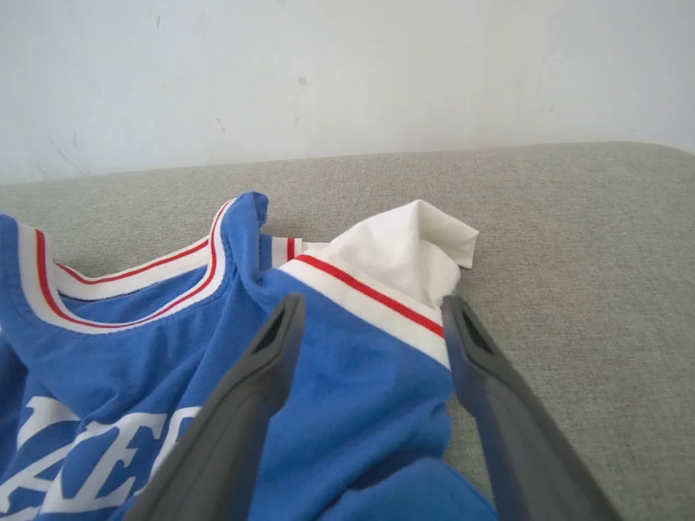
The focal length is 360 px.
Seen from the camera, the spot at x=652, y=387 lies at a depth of 15 centimeters.
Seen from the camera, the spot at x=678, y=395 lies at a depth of 14 centimeters.
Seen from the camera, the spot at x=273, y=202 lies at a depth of 31 centimeters.
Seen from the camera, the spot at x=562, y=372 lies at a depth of 16 centimeters.
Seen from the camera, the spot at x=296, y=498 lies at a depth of 12 centimeters.
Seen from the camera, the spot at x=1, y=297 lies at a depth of 19 centimeters.
